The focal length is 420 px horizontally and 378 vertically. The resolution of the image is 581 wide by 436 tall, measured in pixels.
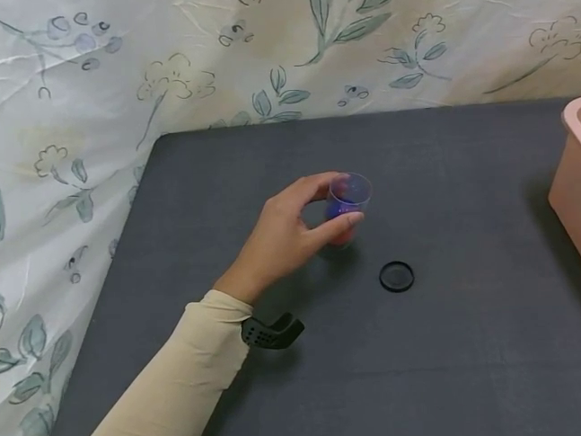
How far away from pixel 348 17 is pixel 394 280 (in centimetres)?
39.0

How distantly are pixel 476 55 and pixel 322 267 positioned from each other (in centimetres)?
42.5

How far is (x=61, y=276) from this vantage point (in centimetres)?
56.8

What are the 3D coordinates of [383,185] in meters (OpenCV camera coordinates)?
(0.141, -0.054, 0.625)

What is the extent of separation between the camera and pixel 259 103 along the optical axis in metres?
0.718

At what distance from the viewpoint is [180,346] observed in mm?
416

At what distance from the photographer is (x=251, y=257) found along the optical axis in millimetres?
437

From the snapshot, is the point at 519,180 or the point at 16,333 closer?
the point at 16,333

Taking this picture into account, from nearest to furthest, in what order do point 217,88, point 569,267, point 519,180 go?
1. point 569,267
2. point 519,180
3. point 217,88

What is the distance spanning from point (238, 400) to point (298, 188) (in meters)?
0.271

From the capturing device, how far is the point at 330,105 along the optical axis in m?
0.709

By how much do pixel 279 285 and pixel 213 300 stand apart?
14.4cm

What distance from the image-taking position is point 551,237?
0.523m

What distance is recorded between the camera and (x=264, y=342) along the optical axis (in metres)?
0.437

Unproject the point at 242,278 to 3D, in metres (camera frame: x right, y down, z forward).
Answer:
(-0.045, 0.065, 0.434)

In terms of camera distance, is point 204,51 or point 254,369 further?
point 204,51

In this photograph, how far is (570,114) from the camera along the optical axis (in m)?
0.419

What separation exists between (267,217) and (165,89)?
0.355 meters

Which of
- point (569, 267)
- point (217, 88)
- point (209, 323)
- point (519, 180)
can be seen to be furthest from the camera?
point (217, 88)

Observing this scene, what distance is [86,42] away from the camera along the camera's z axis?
1.626 ft

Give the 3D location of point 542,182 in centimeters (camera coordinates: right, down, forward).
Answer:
(37.0, -5.7, 57.0)

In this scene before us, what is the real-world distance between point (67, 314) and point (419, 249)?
1.456 feet
